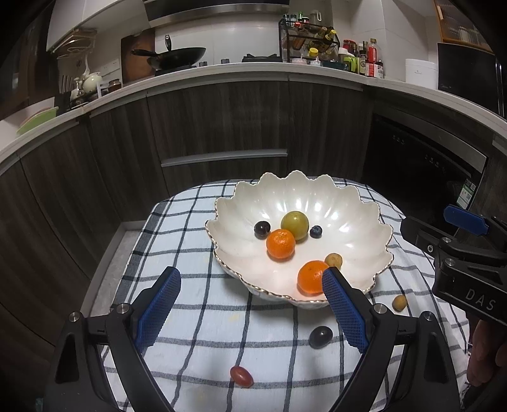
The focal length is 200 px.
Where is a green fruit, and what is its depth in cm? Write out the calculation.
Position in the image: (294, 222)
Edges: (285, 215), (307, 232)
Size in pixels = sqrt((307 - 285)^2 + (232 - 215)^2) = 28 px
Physical size: about 4.5 cm
Distance = focal length * physical size / size in pixels = 200 * 4.5 / 28 = 32.1 cm
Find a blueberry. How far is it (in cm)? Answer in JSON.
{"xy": [316, 232], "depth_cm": 31.6}
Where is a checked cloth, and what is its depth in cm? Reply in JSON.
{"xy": [217, 326], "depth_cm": 21.3}
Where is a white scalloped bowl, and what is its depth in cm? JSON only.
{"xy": [352, 230], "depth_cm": 31.0}
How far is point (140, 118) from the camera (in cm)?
66.4
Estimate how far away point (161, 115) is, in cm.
67.3
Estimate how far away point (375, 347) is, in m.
0.046
